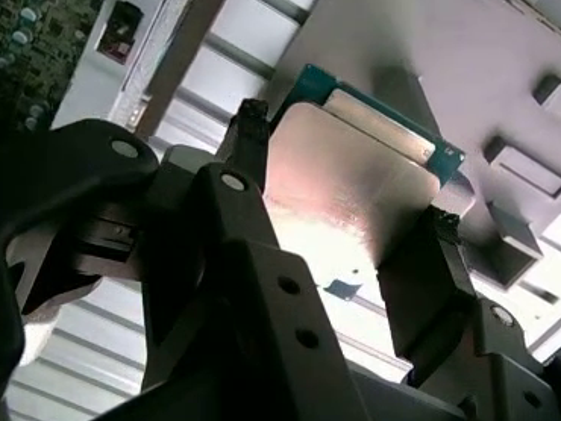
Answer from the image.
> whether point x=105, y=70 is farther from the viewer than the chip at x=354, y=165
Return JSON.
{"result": true}
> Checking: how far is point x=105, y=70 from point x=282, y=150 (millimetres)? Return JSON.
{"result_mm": 91}
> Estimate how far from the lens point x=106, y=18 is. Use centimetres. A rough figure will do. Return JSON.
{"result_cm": 19}
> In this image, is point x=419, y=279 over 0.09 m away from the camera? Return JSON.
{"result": true}
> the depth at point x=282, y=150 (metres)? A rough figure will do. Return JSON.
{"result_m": 0.14}
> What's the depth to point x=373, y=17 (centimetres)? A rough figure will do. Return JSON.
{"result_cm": 35}
